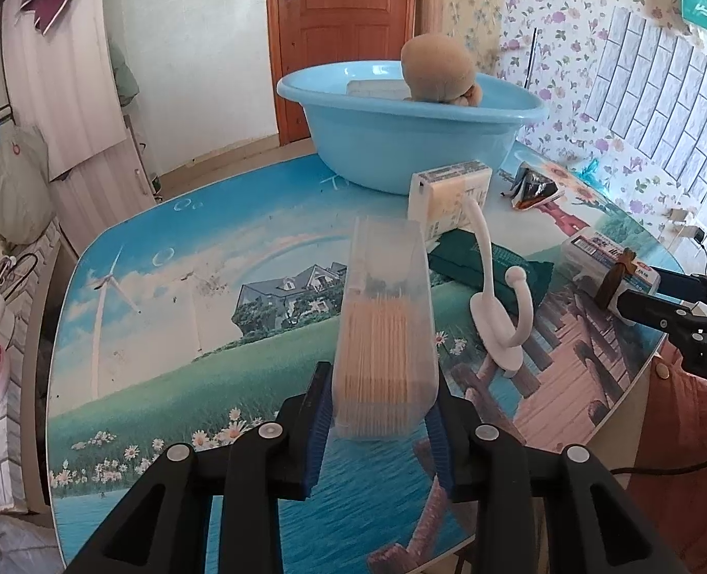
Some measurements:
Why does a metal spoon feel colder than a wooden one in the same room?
Metal conducts heat away from your hand faster than wood does.
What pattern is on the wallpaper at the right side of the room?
Small flowers
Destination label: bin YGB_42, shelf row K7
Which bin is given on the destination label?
YGB_42
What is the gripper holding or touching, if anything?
It is holding a clear plastic container full of thin wooden sticks that look like toothpicks.
From where this photo was taken, how far away is the picture-printed table located at (170, 356)? Reply in plain English.
15.8 cm from the camera.
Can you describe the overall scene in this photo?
A black gripper is over a table printed with a colourful landscape, in a room with a wooden door and patterned wallpaper. A light blue basin with a tan soft-looking object in it sits at the back of the table. Several small items, including a white hook-shaped object and some packages, lie on the right side.
